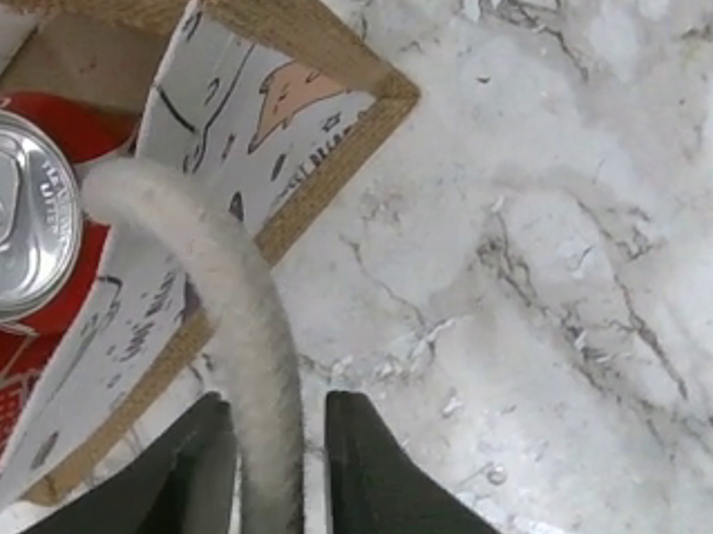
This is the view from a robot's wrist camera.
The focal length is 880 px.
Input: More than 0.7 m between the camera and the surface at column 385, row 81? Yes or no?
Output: no
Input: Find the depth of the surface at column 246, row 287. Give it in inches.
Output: 4.6 in
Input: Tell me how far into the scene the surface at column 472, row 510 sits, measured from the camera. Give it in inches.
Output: 3.6 in
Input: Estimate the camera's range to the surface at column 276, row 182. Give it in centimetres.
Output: 28.2 cm
